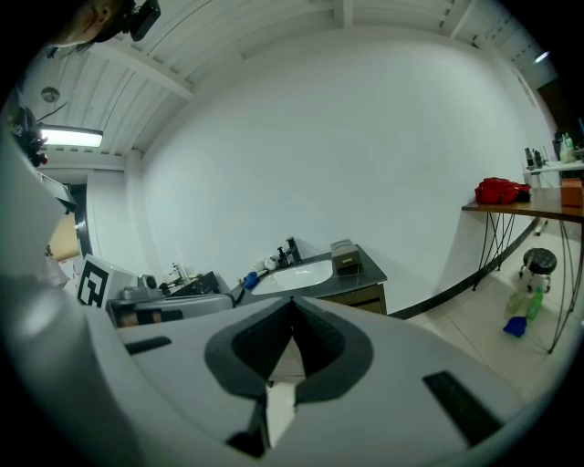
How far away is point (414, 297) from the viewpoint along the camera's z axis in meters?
0.772

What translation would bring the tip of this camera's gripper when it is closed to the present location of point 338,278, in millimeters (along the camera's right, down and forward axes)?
(191, 135, 414)

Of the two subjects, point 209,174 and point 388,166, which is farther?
point 209,174

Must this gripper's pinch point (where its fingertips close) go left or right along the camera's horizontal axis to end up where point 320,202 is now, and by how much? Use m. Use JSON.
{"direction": "right", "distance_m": 0.185}

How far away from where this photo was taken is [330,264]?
0.754 metres

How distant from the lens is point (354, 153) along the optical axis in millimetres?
767

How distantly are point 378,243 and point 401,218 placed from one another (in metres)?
0.230

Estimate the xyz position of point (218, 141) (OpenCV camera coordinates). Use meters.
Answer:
(-0.631, -0.765, 0.966)

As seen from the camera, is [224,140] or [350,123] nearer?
[350,123]

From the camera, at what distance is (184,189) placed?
1109mm

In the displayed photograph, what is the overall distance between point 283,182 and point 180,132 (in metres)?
1.404

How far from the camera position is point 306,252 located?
0.927 meters

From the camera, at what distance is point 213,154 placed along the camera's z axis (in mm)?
991

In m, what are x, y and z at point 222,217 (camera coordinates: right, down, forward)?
(-0.569, -0.114, 1.036)

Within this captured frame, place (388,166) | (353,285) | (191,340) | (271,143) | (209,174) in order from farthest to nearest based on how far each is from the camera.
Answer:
(209,174) > (271,143) > (388,166) > (353,285) > (191,340)

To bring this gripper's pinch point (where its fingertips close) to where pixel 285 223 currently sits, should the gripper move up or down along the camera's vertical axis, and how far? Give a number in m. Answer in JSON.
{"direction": "up", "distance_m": 0.112}

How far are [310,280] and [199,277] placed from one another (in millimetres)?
963

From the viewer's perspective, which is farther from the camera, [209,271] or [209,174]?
[209,271]

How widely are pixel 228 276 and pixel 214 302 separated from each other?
44.40 inches

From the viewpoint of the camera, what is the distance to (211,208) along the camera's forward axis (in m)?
1.052

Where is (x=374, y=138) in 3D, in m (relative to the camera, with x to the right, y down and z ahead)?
(0.531, -0.609, 0.718)

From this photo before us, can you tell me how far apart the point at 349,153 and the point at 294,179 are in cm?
39.3

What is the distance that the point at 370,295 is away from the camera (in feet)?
1.332

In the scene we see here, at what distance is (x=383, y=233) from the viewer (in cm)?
79.0

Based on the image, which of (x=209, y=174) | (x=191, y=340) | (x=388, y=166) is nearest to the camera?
(x=191, y=340)

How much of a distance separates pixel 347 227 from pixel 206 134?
4.699ft

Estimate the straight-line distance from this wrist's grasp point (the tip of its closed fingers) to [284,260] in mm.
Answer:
820
